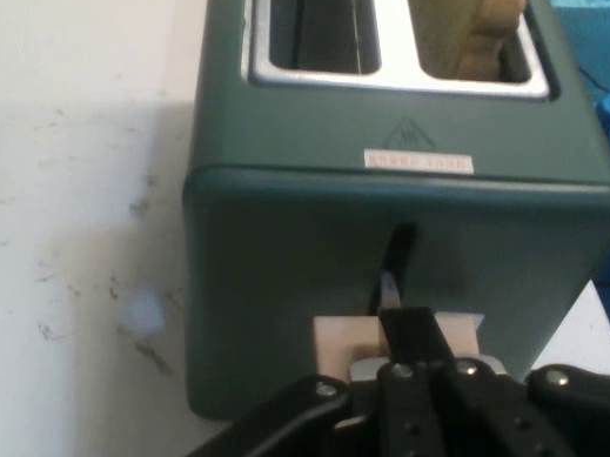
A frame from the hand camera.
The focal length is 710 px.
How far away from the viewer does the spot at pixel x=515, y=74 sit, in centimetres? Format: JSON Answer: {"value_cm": 22.9}
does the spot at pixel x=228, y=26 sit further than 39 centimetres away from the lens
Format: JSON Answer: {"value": false}
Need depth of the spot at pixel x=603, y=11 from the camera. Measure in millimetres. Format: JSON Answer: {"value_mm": 988}
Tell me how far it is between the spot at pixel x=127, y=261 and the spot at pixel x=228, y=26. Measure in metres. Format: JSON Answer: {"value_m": 0.168}
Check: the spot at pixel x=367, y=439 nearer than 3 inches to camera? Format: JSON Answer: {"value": false}
